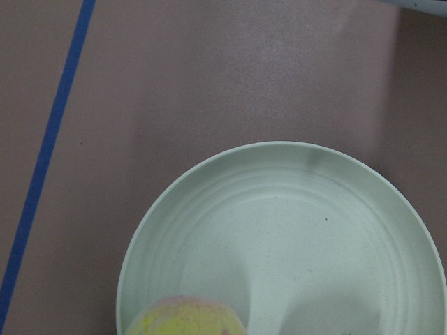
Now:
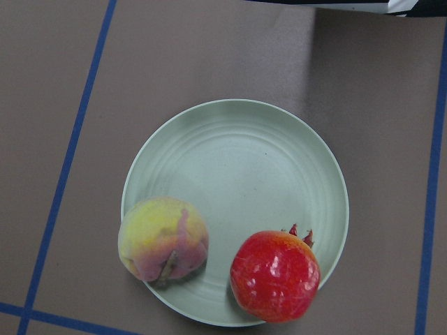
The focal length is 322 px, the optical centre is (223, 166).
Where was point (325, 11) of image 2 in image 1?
[413, 13]
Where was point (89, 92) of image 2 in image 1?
[62, 104]
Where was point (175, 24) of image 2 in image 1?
[197, 10]
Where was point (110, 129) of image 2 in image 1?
[95, 164]
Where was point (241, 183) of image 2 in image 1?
[288, 259]
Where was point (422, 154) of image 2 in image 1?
out of view
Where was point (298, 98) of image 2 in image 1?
[371, 137]
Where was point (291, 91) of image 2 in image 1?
[362, 126]
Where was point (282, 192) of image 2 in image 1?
[345, 274]
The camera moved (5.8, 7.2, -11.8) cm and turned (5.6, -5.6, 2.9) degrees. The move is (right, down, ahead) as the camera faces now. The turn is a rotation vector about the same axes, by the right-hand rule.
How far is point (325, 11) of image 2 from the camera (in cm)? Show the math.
Match in image 1: (413, 13)
Lens distortion: small
With the camera's turn undone = (413, 13) rotated by (-5.6, 5.6, -2.9) degrees = (441, 32)
Parallax in x = 441 − 325 = 116 px
Pixels from centre = 441 − 223 = 218 px
Depth = (focal length × move right − pixels from centre × move ahead) ÷ parallax = (322 × 5.8 − 218 × (-11.8)) ÷ 116 = (1867.6 − (-2572.4)) ÷ 116 = 4440 ÷ 116 = 38.3 cm
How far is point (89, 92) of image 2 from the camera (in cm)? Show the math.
Match in image 1: (62, 104)
Lens distortion: small
With the camera's turn undone = (62, 104) rotated by (-5.6, 5.6, -2.9) degrees = (99, 145)
Parallax in y = 145 − 92 = 53 px
Pixels from centre = 145 − 166 = -21 px
Depth = (focal length × move down − pixels from centre × move ahead) ÷ parallax = (322 × 7.2 − (-21) × (-11.8)) ÷ 53 = (2318.4 − 247.8) ÷ 53 = 2070.6 ÷ 53 = 39.1 cm
